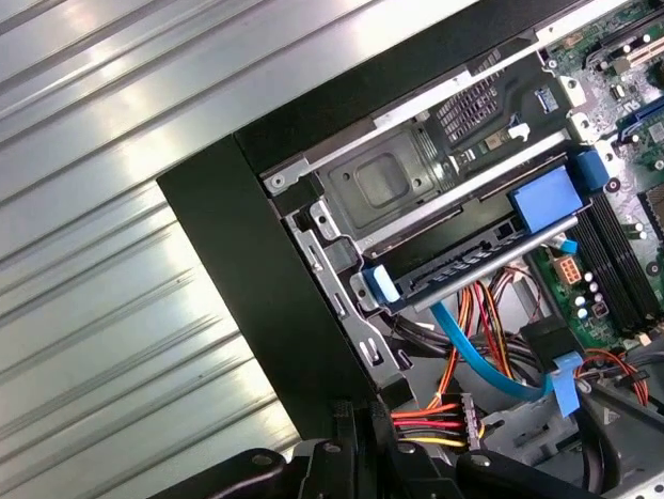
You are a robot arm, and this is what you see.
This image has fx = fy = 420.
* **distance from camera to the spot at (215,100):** 13.5 inches
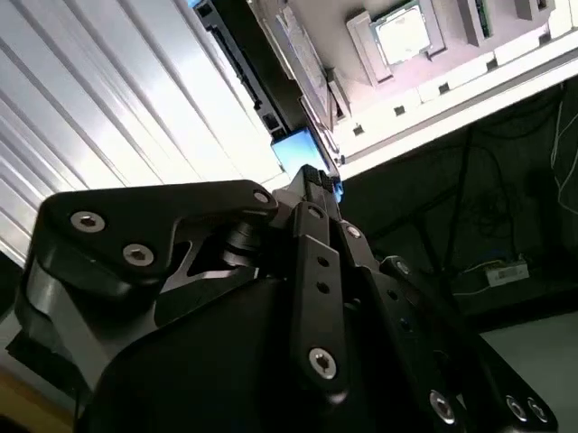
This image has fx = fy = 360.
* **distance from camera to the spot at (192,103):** 12.8 inches
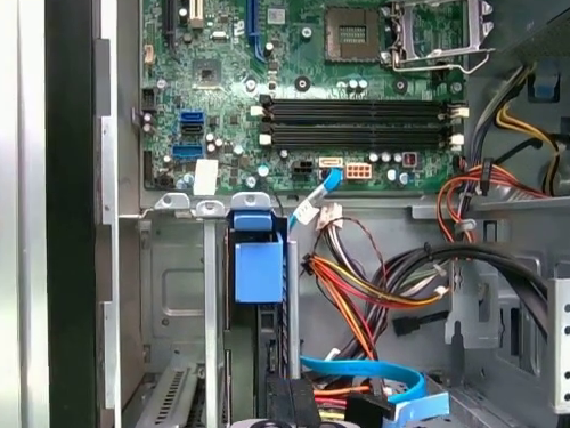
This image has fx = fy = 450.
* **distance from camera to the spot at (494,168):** 12.9 inches
